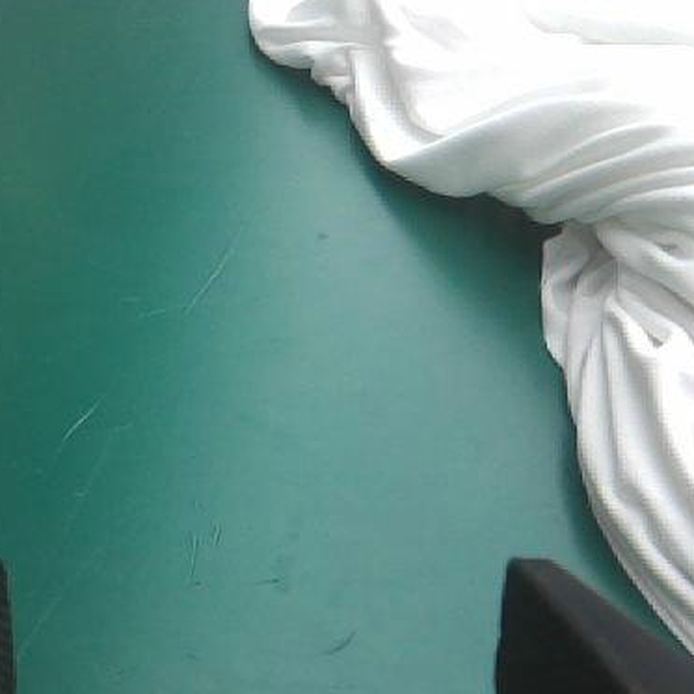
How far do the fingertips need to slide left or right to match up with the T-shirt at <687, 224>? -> right: 12.7 cm
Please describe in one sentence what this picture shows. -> A crumpled piece of white fabric lies on a scratched green surface, with dark gripper fingers visible at the lower edges of the picture.
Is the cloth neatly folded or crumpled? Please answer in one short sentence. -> The cloth is crumpled.
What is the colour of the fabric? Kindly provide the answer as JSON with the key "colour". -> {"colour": "white"}
